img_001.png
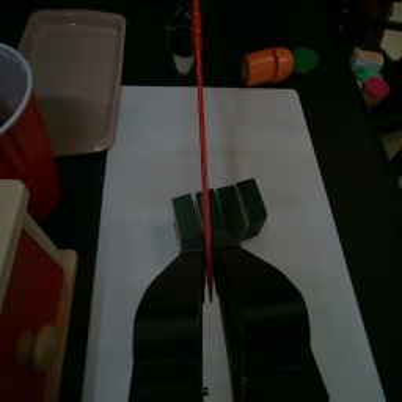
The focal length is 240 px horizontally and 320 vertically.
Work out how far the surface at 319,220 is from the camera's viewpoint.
26.2cm
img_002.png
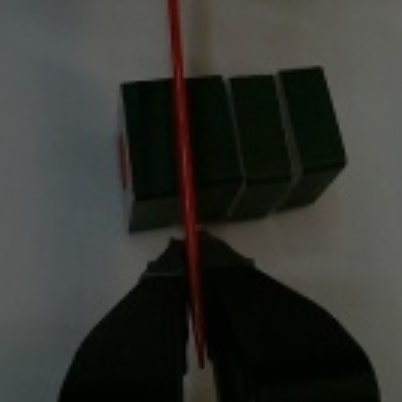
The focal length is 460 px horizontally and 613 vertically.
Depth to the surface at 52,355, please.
17.3cm
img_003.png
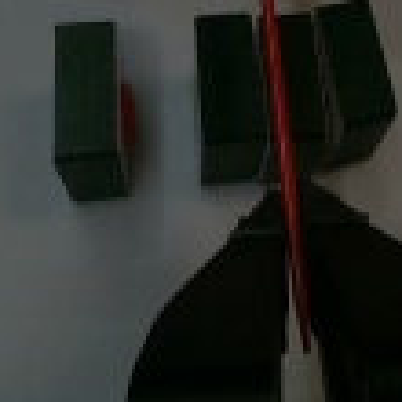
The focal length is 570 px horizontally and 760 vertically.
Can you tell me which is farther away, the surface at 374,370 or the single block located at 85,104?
the single block located at 85,104
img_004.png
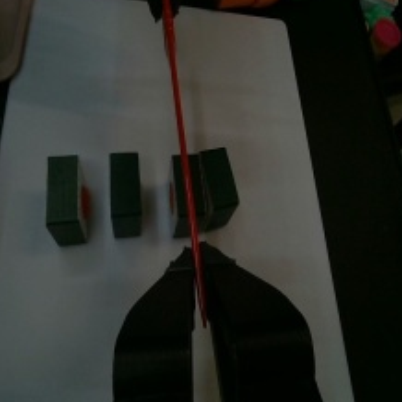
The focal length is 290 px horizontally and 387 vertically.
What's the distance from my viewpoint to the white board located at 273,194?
23.6cm
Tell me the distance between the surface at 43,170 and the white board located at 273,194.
18.1cm
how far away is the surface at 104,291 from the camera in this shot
19.0cm
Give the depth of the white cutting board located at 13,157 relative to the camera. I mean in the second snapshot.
19.1cm
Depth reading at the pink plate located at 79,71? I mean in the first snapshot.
33.1cm
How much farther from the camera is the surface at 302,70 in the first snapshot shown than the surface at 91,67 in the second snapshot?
14.8cm
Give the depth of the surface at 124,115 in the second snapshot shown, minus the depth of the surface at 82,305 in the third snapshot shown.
-3.0cm
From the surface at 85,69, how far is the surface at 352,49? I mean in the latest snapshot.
27.0cm
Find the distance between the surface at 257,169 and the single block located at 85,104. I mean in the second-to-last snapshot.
5.8cm
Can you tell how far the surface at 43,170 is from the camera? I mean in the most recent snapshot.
20.9cm
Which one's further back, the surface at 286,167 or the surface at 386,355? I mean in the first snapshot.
the surface at 286,167
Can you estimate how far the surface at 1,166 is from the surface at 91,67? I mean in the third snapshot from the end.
5.2cm
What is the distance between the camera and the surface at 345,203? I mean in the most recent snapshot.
24.6cm
